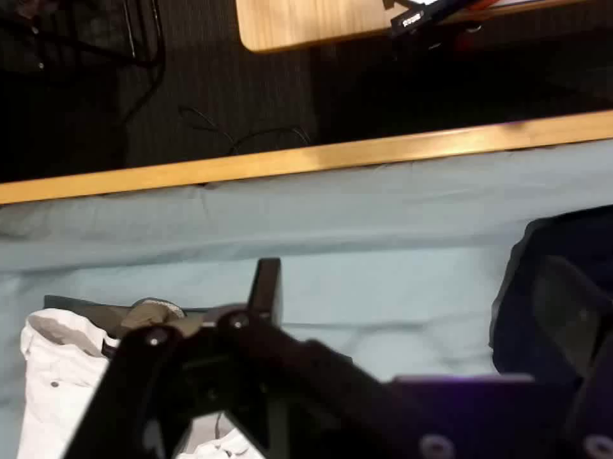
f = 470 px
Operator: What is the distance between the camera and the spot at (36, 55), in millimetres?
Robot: 1497 mm
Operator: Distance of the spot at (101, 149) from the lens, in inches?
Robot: 58.5 in
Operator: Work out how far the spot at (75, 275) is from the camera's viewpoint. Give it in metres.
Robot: 0.621 m
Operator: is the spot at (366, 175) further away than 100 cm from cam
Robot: no
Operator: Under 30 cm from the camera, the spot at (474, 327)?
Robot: no
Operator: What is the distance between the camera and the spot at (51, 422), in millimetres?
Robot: 633 mm
